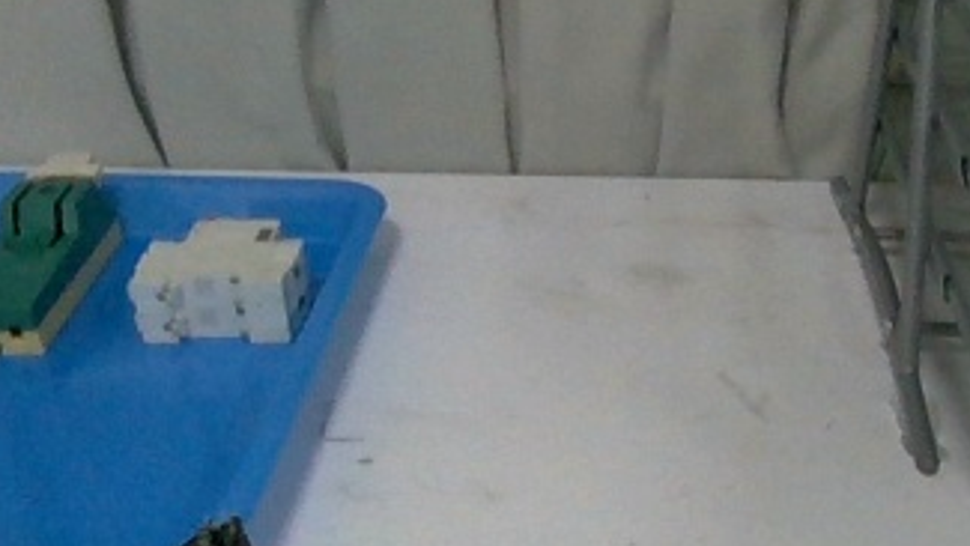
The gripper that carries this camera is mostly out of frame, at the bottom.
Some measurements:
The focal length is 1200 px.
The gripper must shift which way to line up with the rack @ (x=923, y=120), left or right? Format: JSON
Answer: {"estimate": "right"}
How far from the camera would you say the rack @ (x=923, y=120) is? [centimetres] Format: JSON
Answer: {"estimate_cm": 48.4}
